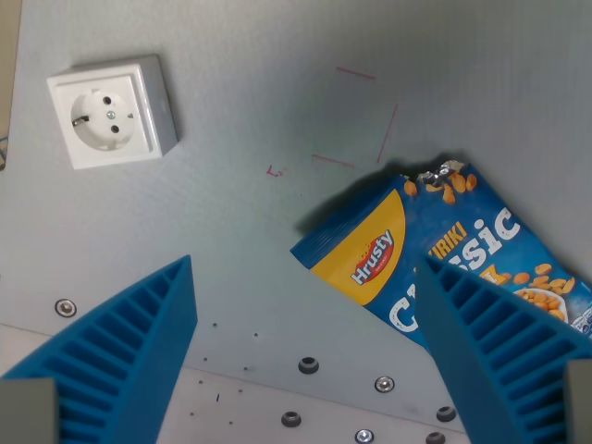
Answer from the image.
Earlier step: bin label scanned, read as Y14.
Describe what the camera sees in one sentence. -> A blue and yellow Hrusty snack bag and a white power socket lie on a grey surface, with blue ribbed gripper fingers at the lower left and right.
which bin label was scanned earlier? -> Y14
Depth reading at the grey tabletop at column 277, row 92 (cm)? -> 32.4 centimeters
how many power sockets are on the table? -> one
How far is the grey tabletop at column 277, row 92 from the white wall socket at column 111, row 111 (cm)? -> 9.3 centimeters
